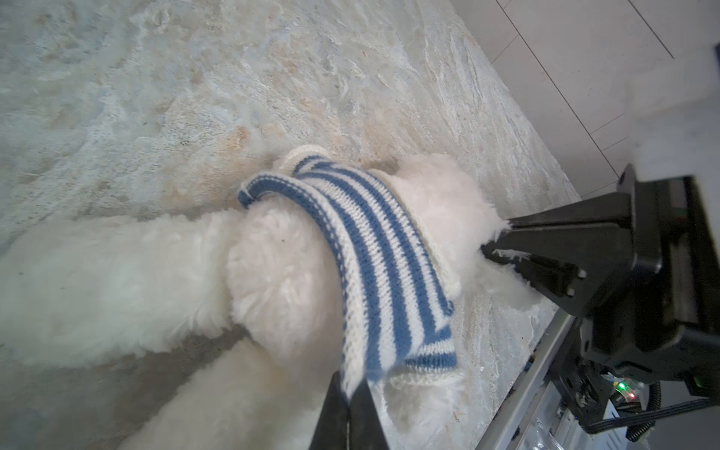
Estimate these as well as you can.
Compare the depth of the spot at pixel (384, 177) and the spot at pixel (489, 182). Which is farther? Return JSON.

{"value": "spot at pixel (489, 182)"}

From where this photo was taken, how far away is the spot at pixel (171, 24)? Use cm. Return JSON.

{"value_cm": 22.8}

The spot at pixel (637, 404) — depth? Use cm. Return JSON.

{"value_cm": 32.2}

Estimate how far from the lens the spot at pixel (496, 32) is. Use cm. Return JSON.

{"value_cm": 54.0}

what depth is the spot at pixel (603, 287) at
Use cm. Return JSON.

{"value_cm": 13.8}

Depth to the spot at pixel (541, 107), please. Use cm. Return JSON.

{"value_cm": 52.5}

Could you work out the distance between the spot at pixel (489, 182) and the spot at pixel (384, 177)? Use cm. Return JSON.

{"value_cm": 29.1}

